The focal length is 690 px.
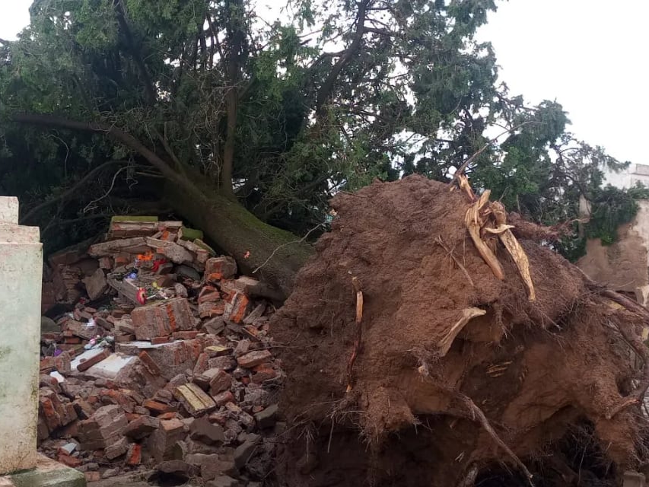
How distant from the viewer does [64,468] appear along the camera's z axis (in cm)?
483

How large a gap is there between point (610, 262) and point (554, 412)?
8867mm

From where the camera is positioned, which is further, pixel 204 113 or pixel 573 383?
pixel 204 113

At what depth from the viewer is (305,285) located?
6.23 meters

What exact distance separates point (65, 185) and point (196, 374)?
219 inches

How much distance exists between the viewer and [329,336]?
5.80 m

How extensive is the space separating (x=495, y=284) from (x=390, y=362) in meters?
0.88

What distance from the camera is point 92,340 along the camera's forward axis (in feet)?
27.8

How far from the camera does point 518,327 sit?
5.13 metres

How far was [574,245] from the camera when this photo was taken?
42.6ft

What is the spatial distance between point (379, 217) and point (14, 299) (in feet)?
9.69

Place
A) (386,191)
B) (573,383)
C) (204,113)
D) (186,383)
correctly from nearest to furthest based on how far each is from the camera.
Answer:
(573,383)
(386,191)
(186,383)
(204,113)

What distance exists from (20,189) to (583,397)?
33.4 feet

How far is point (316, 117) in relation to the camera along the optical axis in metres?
11.0

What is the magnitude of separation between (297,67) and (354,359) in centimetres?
582

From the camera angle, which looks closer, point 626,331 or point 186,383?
point 626,331

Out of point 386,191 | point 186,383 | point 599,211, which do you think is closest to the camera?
point 386,191

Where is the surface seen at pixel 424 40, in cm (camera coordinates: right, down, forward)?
(150, -307, 1067)

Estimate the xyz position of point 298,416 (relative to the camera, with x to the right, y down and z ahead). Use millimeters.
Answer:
(-221, 1451, 5809)

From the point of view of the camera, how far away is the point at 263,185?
36.7 ft

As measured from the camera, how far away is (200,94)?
10511mm

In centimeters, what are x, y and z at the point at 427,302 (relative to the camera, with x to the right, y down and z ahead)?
(71, 41, 489)

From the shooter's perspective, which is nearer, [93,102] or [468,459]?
[468,459]
